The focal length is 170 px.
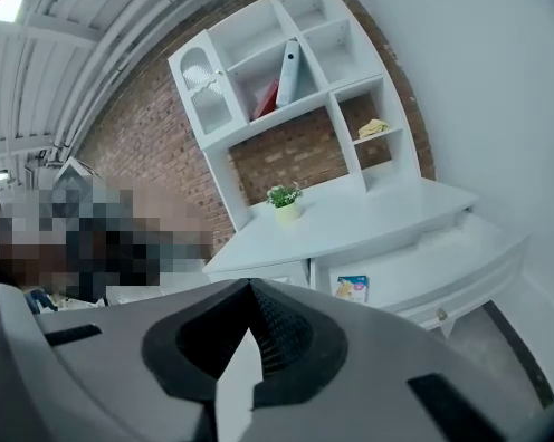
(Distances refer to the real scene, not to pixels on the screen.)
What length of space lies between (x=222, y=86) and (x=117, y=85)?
1.673m

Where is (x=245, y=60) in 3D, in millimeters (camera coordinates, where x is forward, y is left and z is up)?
(596, 130, 776)

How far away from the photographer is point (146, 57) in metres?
0.847

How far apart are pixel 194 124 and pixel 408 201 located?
105.0 cm

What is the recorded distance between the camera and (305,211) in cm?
89.1

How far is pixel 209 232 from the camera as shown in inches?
54.96

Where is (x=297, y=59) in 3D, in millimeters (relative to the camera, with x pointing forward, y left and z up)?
(580, -124, 735)

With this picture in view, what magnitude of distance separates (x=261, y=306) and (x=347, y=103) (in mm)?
1173

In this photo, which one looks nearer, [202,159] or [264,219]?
[264,219]

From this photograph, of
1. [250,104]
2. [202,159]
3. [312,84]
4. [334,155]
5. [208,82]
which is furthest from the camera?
[202,159]

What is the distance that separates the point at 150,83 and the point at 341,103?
162.4 cm

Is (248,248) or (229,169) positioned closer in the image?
(248,248)

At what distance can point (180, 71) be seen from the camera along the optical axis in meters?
0.636

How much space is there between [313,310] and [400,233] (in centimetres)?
50.3

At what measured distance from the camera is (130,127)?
1.148 m

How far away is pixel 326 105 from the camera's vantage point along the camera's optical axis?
781mm

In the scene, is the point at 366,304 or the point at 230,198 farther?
the point at 230,198

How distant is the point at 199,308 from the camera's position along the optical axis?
0.223 ft

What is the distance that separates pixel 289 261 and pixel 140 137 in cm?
173.7

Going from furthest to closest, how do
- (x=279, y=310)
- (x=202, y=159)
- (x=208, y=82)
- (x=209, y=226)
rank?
(x=209, y=226), (x=202, y=159), (x=208, y=82), (x=279, y=310)

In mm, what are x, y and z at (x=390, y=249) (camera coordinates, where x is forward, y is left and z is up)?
(552, -397, -106)

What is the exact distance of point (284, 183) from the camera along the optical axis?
3.687ft

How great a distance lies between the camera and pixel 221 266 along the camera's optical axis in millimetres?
629
